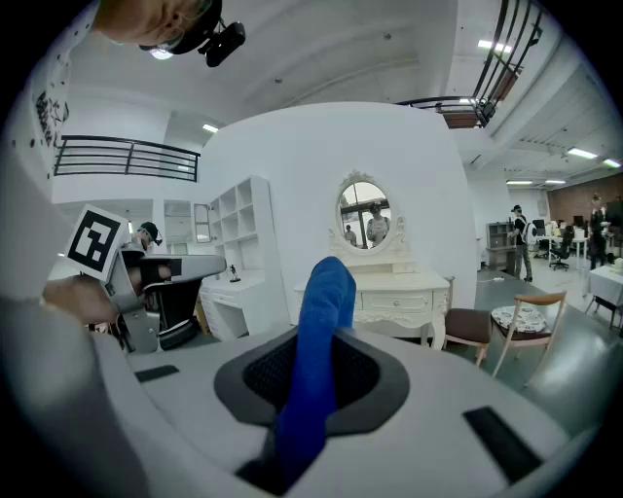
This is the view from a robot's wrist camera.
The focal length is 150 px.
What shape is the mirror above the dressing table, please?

The mirror is oval.

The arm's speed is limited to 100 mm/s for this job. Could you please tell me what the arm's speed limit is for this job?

The arm's speed limit is 100 mm/s.

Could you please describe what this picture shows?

A wide-angle view of a bright indoor space shows a long item in front of the camera, a dressing table with a mirror against a wall, shelves, chairs and several people in the background.

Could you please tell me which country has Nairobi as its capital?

Nairobi is the capital of Kenya.

Report the depth value at the point at (316,365). (Unit: inches) Format: JSON

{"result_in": 3.2}

Can you tell how much farther the camera is from the surface at (398,183) than from the surface at (365,284), in inches? Format: JSON

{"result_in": 5.8}

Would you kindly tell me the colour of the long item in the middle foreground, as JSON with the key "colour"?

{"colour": "blue"}

Depth of the surface at (229,140) from the viewer, in inches? Format: JSON

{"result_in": 76.2}

